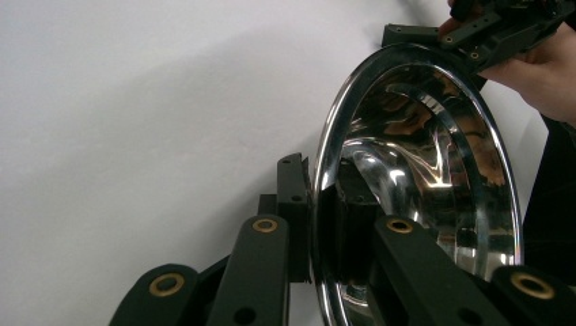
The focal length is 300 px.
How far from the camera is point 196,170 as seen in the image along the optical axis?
0.137 meters

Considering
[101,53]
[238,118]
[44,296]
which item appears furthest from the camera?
[238,118]

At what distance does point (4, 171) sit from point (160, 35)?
0.083 m

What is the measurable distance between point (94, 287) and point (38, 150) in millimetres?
54

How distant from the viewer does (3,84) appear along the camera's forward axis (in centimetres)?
10.4

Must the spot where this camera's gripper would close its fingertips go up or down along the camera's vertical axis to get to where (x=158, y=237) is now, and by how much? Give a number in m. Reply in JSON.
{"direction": "down", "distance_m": 0.023}

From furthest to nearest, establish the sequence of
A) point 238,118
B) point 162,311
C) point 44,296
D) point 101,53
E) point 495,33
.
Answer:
point 495,33 > point 238,118 > point 101,53 > point 44,296 > point 162,311

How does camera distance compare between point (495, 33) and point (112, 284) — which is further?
point (495, 33)

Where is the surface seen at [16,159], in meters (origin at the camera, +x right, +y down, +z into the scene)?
(-0.094, -0.001, 0.102)

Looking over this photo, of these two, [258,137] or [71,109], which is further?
[258,137]

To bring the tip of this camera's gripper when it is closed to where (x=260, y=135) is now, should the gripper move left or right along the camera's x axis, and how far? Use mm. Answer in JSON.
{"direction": "left", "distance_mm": 25}

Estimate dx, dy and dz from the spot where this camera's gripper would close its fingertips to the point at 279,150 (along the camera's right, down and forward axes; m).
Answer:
(-0.015, -0.015, 0.052)

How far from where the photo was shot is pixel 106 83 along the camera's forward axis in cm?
12.2

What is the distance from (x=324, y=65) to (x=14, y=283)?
187 millimetres

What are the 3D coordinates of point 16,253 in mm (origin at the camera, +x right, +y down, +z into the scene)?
(-90, 30, 97)

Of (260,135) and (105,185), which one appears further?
(260,135)

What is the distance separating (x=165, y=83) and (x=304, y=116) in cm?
8.2

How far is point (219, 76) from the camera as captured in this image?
0.503 ft

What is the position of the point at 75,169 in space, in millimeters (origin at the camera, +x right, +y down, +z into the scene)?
(-81, 2, 111)

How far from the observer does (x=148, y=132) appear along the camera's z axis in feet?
0.420

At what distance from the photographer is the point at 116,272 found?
0.366 feet

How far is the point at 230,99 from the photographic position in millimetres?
154

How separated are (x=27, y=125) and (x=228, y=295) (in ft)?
0.346

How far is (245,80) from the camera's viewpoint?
16.2 centimetres

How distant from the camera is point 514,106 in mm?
394

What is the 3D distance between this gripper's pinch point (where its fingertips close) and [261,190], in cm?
4.7

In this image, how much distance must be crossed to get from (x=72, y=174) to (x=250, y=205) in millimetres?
75
